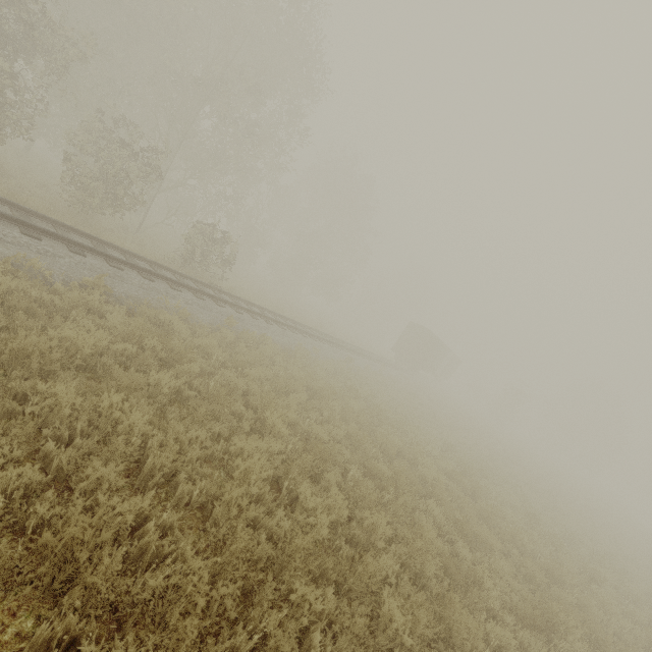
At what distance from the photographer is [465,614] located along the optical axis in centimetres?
493

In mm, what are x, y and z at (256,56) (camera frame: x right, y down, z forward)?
(-4562, -17616, 21312)

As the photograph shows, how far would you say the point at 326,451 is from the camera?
721 cm

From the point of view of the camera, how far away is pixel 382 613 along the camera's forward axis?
419 centimetres

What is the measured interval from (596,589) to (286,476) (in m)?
10.7

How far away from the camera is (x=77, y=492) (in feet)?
11.7

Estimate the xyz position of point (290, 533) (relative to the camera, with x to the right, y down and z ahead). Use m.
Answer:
(-0.51, 3.01, 4.73)

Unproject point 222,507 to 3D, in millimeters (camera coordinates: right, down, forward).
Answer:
(-1367, 2403, 4309)

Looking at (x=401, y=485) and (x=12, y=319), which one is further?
(x=401, y=485)

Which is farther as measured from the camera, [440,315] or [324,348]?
[440,315]

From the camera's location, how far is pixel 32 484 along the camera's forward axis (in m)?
3.35

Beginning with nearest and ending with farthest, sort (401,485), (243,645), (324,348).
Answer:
1. (243,645)
2. (401,485)
3. (324,348)

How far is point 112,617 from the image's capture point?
2.92 m

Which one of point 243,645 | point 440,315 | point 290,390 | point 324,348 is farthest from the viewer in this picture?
point 440,315

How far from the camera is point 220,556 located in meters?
3.66

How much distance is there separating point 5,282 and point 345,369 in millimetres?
13026

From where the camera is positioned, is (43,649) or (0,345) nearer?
(43,649)

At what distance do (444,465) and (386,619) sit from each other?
8142 mm

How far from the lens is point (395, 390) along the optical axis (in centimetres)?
2086

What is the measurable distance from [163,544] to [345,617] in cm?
226

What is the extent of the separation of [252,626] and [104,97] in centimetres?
2402
